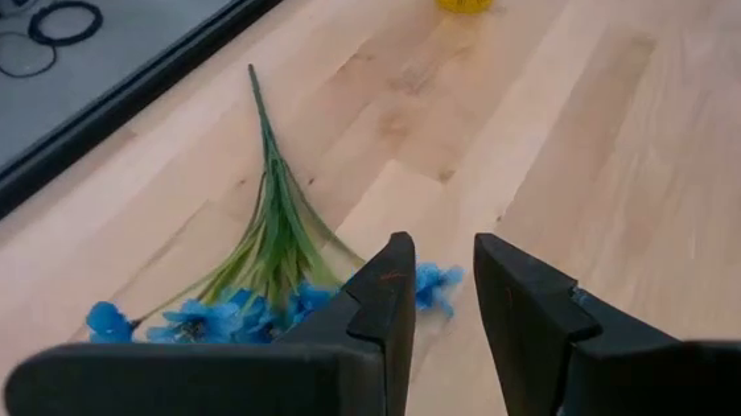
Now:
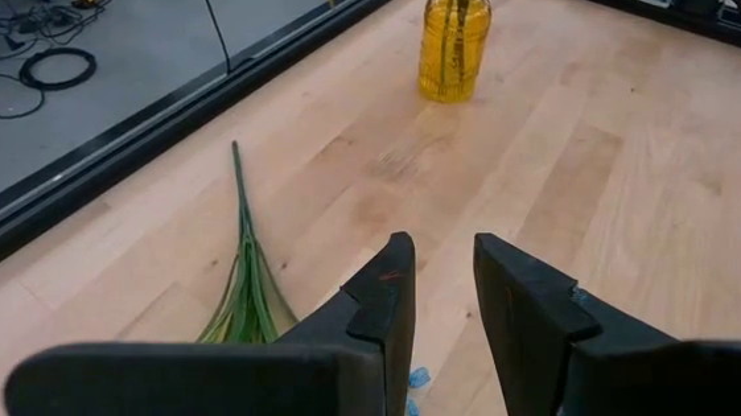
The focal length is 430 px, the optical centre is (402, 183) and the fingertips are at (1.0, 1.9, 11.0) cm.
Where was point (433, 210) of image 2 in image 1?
[457, 121]
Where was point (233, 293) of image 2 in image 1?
[263, 208]
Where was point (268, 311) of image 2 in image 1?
[301, 223]
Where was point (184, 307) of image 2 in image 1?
[218, 223]
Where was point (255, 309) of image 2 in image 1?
[287, 220]
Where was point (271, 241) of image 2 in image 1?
[297, 157]
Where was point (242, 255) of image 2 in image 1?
[269, 173]
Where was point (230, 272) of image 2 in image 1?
[259, 189]
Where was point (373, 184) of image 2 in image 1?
[394, 98]
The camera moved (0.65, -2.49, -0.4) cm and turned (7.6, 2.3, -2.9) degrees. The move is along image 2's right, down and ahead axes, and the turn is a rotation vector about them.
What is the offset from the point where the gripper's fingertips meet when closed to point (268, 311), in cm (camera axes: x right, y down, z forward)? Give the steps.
Same point in image 1: (301, 223)
Lens distortion: small
Without the rotation = (301, 223) rotated by (-7.6, -2.3, 2.9) degrees = (277, 276)
Shift in y = 276 - 311 = -35 px
Pixels from centre = 276 - 183 = 93 px
Depth = (focal length * move down - pixels from centre * move ahead) / shift = (430 * (-2.49) - 93 * (-0.4)) / (-35) = (-1070.7 - (-37.2)) / (-35) = -1033.5 / (-35) = 29.5 cm
Right of the camera ~ -9.2 cm
Down from the camera ~ 8.9 cm
From the fingertips = (right, down, depth) - fingertips = (-9.2, 8.9, 29.5) - (1.0, 1.9, 11.0) = (-10.2, 7.0, 18.5) cm
Between the fingers? no
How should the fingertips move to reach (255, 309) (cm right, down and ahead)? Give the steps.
Same point in image 1: (287, 220)
Lens distortion: small
Without the rotation = (287, 220) rotated by (-7.6, -2.3, 2.9) degrees = (263, 273)
Shift in y = 273 - 309 = -36 px
Pixels from centre = 273 - 183 = 90 px
Depth = (focal length * move down - pixels from centre * move ahead) / shift = (430 * (-2.49) - 90 * (-0.4)) / (-36) = (-1070.7 - (-36)) / (-36) = -1034.7 / (-36) = 28.7 cm
Right of the camera ~ -9.9 cm
Down from the camera ~ 8.5 cm
From the fingertips = (right, down, depth) - fingertips = (-9.9, 8.5, 28.7) - (1.0, 1.9, 11.0) = (-10.9, 6.6, 17.7) cm
Between the fingers? no
